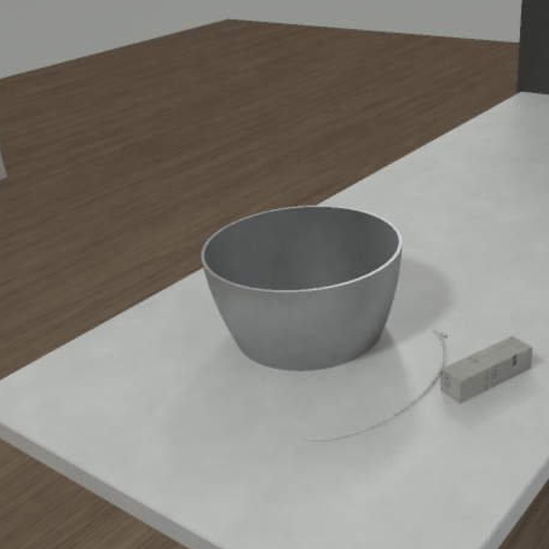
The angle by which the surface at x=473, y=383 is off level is 89°.
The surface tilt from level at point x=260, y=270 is 75°.
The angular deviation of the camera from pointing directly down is 63°.
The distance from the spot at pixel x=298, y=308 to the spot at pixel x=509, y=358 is 232 millimetres.
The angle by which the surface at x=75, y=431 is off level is 0°.
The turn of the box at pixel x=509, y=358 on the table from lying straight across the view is 30°.
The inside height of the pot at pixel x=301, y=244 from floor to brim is 107 millimetres.
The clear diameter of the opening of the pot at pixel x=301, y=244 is 225 millimetres.
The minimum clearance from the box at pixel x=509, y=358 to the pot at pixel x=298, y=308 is 100 millimetres.
